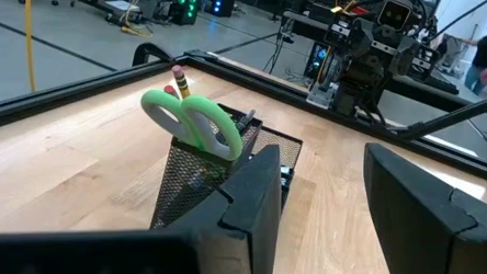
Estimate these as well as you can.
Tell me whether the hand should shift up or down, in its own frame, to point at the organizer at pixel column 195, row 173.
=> down
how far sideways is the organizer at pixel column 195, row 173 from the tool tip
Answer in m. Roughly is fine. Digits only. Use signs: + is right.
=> -0.08
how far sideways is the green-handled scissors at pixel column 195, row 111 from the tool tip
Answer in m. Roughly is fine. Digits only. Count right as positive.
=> -0.07
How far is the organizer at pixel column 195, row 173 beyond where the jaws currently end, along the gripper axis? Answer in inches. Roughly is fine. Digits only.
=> 6
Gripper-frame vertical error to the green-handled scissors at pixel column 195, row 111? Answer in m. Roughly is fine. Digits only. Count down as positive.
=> 0.03
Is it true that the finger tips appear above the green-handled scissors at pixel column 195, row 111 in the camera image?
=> no
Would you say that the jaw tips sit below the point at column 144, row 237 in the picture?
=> no
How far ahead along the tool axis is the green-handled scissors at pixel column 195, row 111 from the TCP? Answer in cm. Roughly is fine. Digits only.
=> 11
